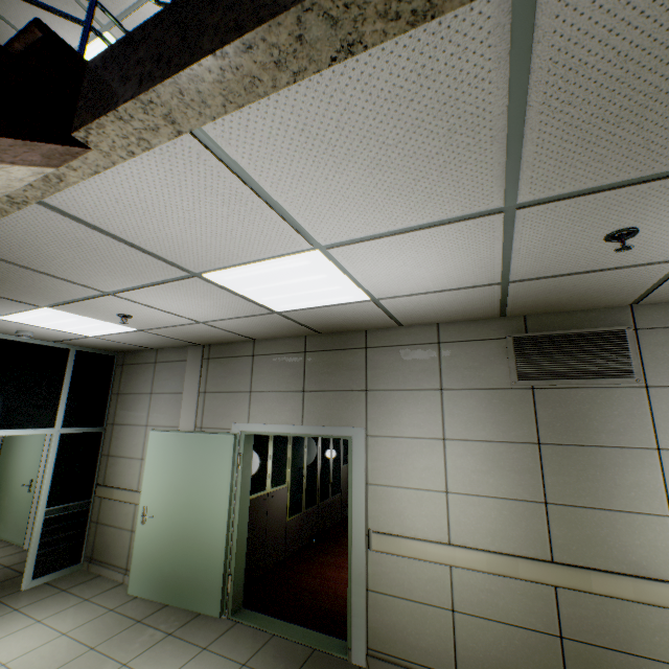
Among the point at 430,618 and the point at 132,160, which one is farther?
the point at 430,618

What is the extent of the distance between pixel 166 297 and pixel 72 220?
1193 mm

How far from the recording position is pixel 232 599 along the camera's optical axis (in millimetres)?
3930

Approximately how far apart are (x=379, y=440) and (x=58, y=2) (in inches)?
239

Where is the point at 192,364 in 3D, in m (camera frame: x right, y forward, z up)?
(-2.10, 4.96, -0.44)

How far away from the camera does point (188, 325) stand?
3834 millimetres

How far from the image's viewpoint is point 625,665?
2.47m

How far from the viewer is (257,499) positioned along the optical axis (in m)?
4.83

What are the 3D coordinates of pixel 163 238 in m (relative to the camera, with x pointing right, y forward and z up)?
(-0.97, 1.90, 0.54)

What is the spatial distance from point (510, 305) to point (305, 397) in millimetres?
2439

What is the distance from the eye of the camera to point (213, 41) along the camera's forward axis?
0.84 meters

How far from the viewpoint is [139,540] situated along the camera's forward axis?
174 inches

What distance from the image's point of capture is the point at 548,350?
3084 mm

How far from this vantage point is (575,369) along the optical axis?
9.73 ft

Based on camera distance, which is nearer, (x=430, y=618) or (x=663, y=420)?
(x=663, y=420)

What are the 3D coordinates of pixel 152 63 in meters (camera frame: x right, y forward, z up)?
(-0.52, 0.95, 0.77)

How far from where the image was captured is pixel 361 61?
3.02 feet

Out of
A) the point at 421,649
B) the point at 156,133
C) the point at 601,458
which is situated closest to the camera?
the point at 156,133

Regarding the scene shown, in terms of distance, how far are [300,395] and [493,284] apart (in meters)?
2.54

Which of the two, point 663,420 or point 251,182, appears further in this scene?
point 663,420

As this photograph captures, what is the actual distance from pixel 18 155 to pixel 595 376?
12.6 ft

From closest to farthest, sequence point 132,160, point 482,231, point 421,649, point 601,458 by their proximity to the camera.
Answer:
point 132,160 → point 482,231 → point 601,458 → point 421,649

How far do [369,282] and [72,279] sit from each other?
7.33 ft
